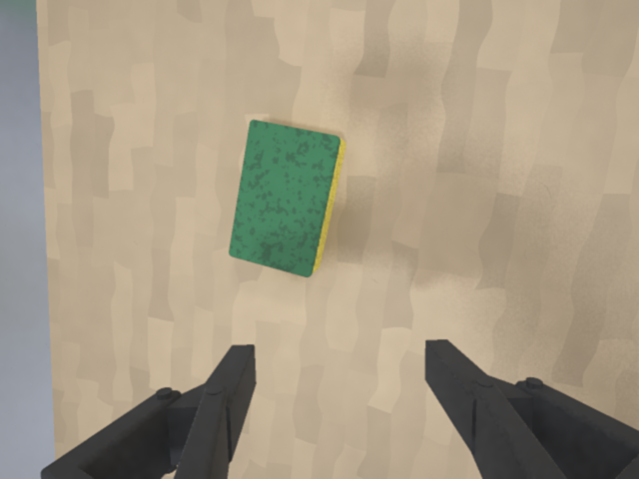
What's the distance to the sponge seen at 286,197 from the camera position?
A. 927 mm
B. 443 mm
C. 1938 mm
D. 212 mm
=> D.
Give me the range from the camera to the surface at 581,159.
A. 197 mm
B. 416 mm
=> A.
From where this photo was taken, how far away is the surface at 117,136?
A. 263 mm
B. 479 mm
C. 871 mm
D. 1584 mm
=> A.
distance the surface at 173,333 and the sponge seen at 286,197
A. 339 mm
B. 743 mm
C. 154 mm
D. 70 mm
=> C.
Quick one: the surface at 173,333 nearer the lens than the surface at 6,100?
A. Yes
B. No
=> A.
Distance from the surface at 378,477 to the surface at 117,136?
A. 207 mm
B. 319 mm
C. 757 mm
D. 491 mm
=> B.
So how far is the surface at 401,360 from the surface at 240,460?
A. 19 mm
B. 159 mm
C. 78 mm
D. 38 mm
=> B.
